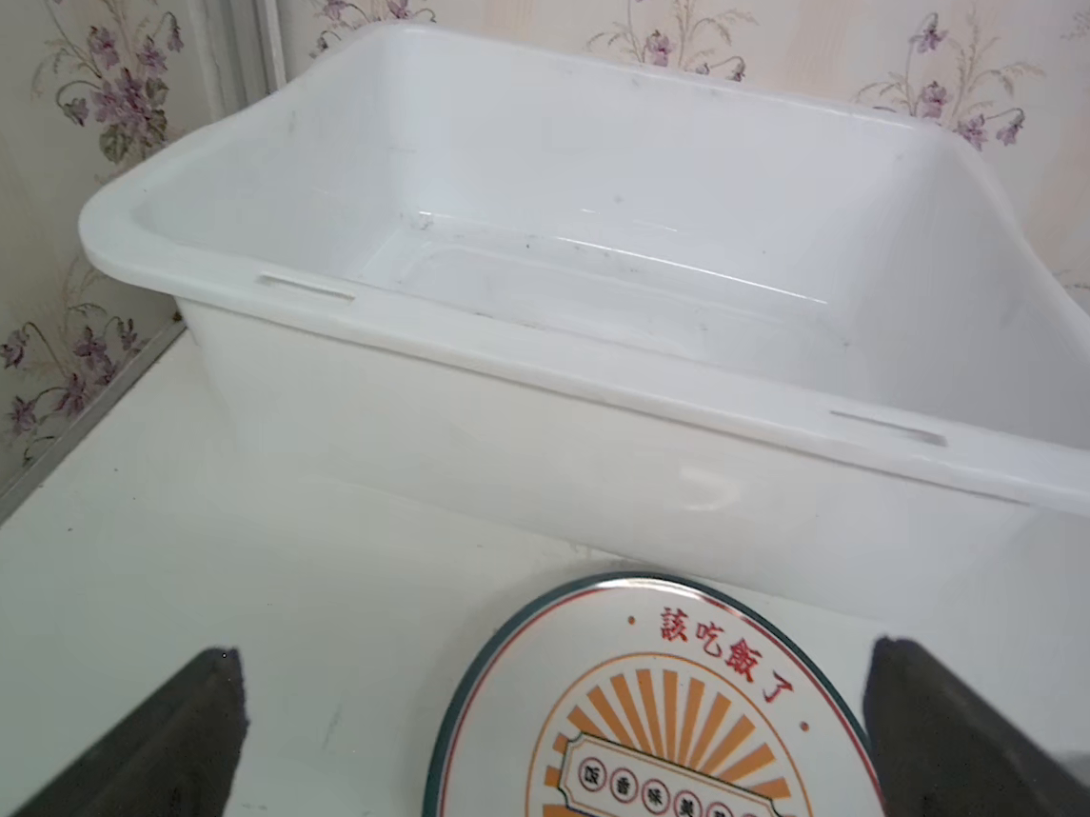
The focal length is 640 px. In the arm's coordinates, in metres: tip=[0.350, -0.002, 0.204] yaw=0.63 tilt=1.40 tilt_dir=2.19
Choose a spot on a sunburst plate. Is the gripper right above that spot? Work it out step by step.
Sunburst plate: at (669, 772)
Going straight down, the gripper lands: below the picture
Gap right in the picture ≈ 0.064 m
Gap up in the picture ≈ 0.059 m
Picture right, in the arm's axes = (cos(yaw), sin(yaw)) = (cos(0.63), sin(0.63)) = (0.808, 0.589)
Picture up, in the arm's axes = (-sin(yaw), cos(yaw)) = (-0.589, 0.808)
Move = gap right · picture right + gap up · picture up = 0.064 · (0.808, 0.589) + 0.059 · (-0.589, 0.808) = (0.017, 0.085) m
Target = tip + move = (0.350, -0.002) + (0.017, 0.085) = (0.367, 0.083) m
Distance to move = √(0.017² + 0.085²) = 0.087 m
Lined up (within 0.02 m)? 0.087 ≥ 0.02, so no
